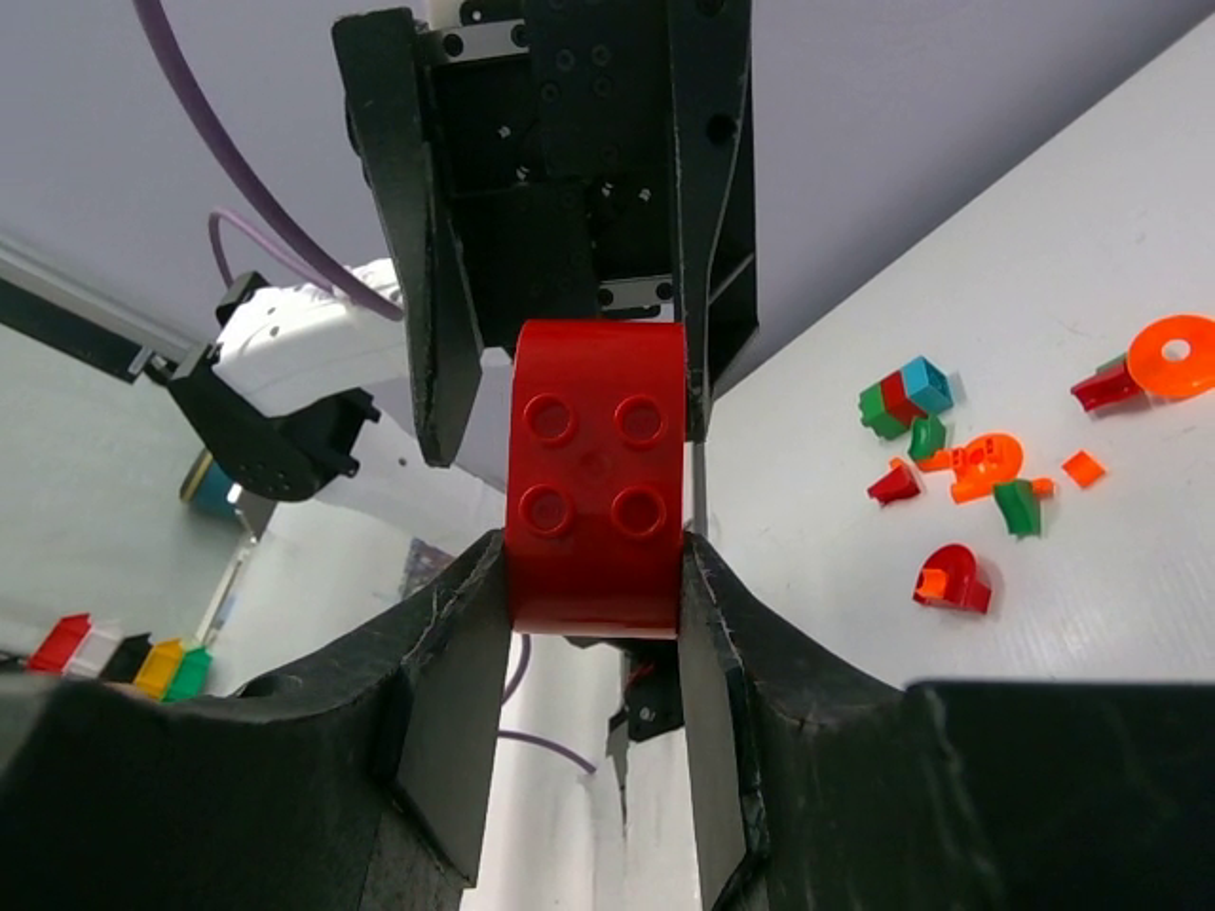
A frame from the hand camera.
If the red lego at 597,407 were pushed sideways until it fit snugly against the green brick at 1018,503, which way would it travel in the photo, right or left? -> right
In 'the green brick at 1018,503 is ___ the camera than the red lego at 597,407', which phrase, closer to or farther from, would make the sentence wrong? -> closer to
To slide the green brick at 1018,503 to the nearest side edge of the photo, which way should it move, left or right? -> right
